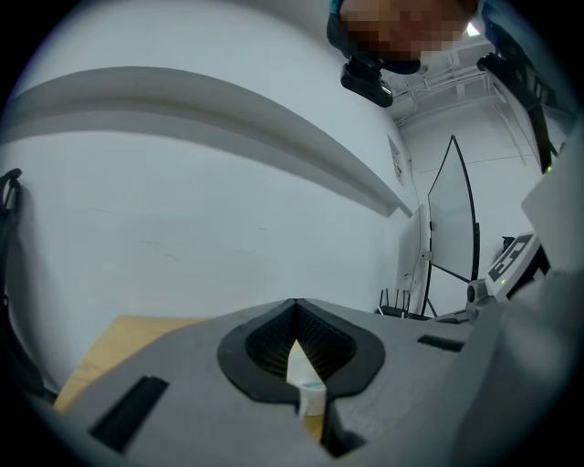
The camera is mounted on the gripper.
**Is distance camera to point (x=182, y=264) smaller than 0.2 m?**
no

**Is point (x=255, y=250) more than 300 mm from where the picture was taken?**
yes

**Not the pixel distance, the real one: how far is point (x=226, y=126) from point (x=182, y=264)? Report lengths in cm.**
53.0 cm

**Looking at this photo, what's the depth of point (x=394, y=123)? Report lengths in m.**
1.607 m

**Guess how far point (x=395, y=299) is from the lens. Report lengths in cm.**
117.6 cm

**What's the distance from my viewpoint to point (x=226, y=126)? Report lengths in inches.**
16.9 in

